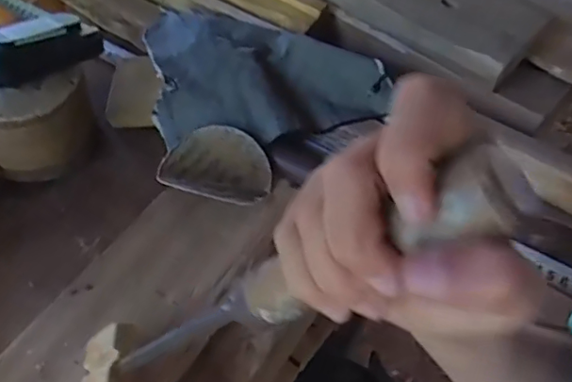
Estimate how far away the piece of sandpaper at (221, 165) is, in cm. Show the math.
Edges: (162, 158), (271, 188)
Actual size ≈ 9.3 cm
Size in pixels = √((271 − 162)² + (188 − 158)²) = 113 px
Focal length ≈ 540 px
Depth = focal length × actual size / size in pixels = 540 × 9.3 / 113 = 44.4 cm
